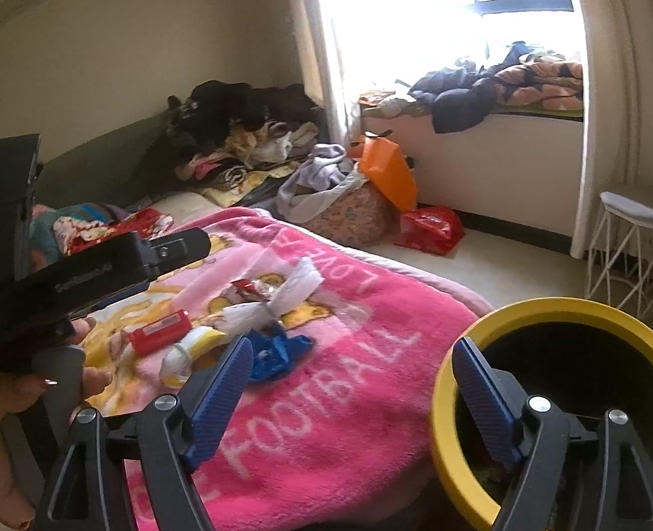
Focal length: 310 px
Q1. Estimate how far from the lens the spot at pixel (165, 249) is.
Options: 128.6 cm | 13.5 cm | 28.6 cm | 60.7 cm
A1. 13.5 cm

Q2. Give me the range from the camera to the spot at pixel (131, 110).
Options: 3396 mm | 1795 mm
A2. 1795 mm

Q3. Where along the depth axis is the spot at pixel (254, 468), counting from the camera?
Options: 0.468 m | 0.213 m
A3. 0.213 m

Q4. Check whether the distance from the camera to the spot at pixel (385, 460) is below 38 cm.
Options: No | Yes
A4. Yes

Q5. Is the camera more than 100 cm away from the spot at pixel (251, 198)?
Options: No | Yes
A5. Yes

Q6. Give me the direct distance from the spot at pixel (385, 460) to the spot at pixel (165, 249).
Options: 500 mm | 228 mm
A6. 228 mm

